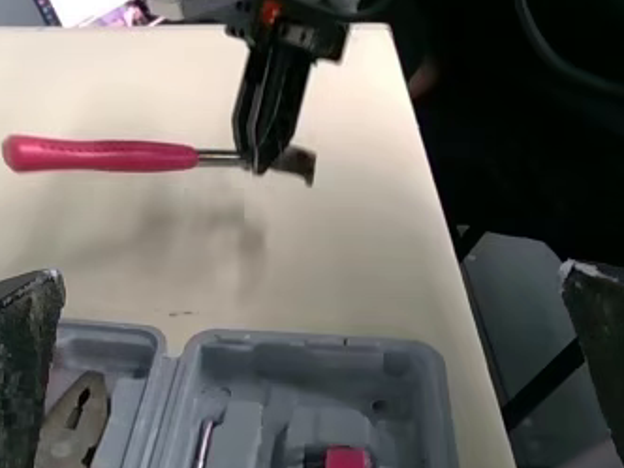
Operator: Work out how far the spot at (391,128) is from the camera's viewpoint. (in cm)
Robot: 54.6 cm
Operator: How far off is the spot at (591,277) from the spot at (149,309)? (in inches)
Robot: 12.1 in
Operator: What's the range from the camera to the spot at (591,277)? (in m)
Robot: 0.099 m
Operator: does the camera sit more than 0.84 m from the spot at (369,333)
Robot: no
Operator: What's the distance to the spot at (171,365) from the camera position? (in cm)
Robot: 32.7 cm
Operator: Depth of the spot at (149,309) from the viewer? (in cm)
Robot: 38.0 cm
